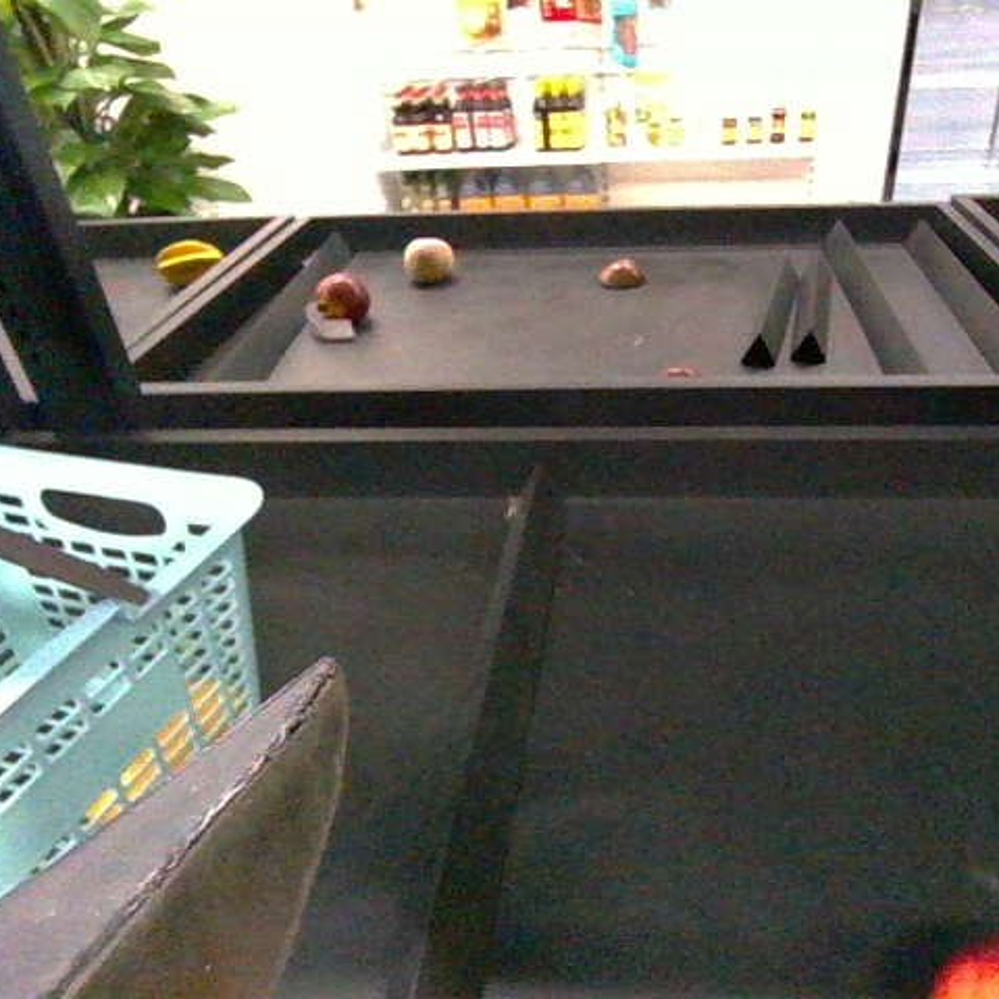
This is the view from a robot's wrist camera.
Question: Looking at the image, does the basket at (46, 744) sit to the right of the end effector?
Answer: no

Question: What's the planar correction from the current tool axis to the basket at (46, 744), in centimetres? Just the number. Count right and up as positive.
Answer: (-27.5, -21.6)

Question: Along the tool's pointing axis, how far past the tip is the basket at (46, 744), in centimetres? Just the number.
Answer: 19.9

